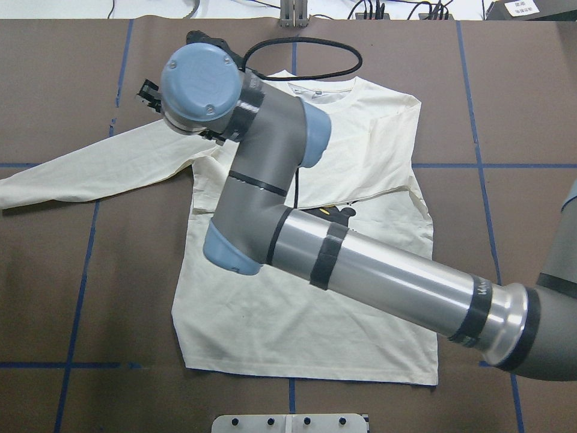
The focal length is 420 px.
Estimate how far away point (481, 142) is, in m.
0.928
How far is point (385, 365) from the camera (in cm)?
75.7
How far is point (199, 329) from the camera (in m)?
0.762
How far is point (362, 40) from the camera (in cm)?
102.5
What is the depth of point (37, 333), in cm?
76.8
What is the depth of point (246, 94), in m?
0.452
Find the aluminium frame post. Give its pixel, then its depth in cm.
(293, 13), 99.0 cm
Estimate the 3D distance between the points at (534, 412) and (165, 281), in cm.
70.8
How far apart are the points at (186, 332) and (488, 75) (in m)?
0.871
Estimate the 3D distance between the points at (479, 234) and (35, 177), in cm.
92.9
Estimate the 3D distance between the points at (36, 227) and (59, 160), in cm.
14.9
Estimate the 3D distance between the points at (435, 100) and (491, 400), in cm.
63.5
